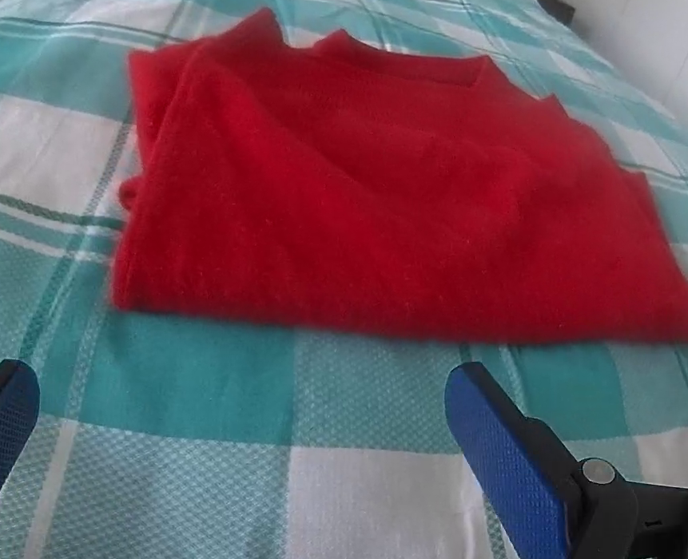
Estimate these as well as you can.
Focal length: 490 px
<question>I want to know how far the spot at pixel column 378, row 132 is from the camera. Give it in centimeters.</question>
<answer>About 28.1 cm</answer>
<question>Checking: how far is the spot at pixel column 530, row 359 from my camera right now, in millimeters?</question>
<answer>About 218 mm</answer>
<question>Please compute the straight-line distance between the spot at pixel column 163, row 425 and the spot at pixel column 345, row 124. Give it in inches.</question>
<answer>About 7.8 in</answer>
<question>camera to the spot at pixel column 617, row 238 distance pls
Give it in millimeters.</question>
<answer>About 288 mm</answer>
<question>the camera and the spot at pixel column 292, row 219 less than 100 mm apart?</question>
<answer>No</answer>
